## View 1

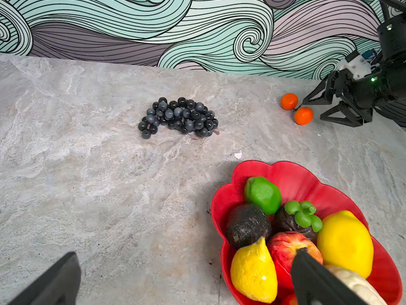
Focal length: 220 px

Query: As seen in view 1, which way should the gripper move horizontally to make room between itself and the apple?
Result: left
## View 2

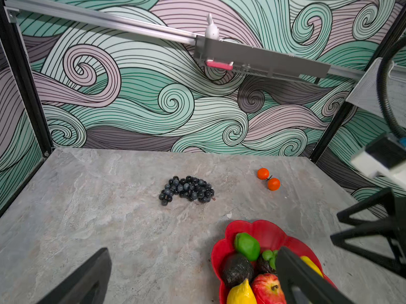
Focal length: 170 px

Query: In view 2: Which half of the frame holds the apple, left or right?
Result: right
